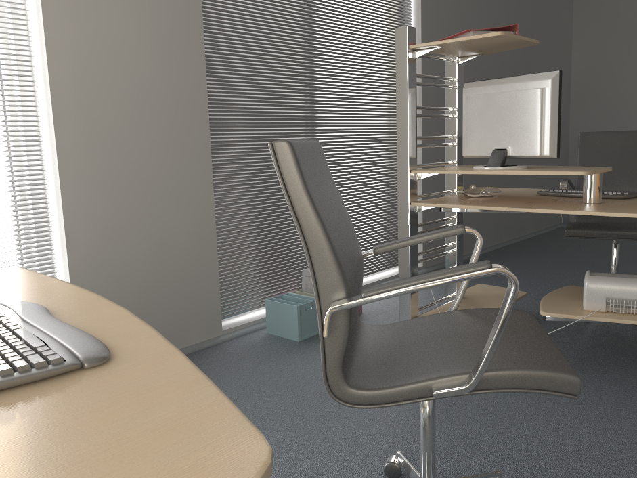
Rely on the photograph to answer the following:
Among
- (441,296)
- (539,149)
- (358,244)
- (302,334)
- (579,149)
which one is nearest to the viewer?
(358,244)

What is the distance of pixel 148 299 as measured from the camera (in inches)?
114

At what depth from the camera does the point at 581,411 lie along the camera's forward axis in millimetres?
2259

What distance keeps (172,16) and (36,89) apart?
72 centimetres

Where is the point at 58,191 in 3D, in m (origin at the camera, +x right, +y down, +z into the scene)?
(-1.10, -0.20, 2.54)

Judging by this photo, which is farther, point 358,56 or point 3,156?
point 358,56

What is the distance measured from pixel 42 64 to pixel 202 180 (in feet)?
2.96

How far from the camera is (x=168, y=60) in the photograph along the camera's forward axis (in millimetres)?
2863

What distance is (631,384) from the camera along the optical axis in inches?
97.7

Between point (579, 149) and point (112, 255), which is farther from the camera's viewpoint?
point (579, 149)

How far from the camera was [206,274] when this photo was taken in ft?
10.3

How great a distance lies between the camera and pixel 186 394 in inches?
29.8

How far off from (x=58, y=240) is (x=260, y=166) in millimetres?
1228

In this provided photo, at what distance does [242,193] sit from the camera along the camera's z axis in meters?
3.36

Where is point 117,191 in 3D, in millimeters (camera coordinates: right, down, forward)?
(-908, -213, 2722)

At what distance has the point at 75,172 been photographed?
2.57 meters

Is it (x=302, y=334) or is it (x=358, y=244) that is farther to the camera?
(x=302, y=334)

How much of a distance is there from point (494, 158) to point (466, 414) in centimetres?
119

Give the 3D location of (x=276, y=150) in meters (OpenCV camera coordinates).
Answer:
(-0.09, -0.19, 1.27)

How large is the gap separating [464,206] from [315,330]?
1.08m

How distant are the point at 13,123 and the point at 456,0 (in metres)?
3.55

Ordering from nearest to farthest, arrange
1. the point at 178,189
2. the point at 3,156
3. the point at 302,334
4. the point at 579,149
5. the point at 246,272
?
the point at 3,156
the point at 178,189
the point at 302,334
the point at 246,272
the point at 579,149

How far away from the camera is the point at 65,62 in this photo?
8.21 ft
